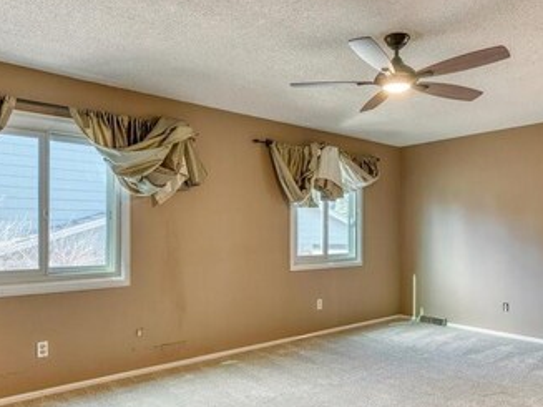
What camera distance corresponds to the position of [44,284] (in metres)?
3.70

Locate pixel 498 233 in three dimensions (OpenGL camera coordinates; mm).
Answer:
(2665, -357, -5341)

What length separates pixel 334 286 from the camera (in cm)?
566

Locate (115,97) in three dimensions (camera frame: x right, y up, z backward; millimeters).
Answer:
(-1283, 866, -4178)

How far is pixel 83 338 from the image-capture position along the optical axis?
3855mm

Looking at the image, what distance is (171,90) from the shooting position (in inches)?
167

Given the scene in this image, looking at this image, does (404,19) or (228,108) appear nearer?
(404,19)

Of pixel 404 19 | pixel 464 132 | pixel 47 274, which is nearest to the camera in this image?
pixel 404 19

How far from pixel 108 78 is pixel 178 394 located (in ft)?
8.29

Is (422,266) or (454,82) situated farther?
(422,266)

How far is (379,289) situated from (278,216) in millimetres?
1949

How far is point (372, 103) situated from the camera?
135 inches

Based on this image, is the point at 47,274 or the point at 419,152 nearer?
the point at 47,274

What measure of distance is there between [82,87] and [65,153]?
1.78 ft

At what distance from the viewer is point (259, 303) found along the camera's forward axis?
4967 mm

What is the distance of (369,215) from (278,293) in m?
1.78

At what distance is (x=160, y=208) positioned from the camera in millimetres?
4339

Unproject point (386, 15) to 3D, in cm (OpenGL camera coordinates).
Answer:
(65, 103, -270)

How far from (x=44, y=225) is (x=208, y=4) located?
7.12 feet

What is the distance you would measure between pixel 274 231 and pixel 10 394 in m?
2.76

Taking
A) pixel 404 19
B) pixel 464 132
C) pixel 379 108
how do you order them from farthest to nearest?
pixel 464 132 → pixel 379 108 → pixel 404 19

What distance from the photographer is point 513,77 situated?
3.64 metres

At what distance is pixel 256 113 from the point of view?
499 centimetres
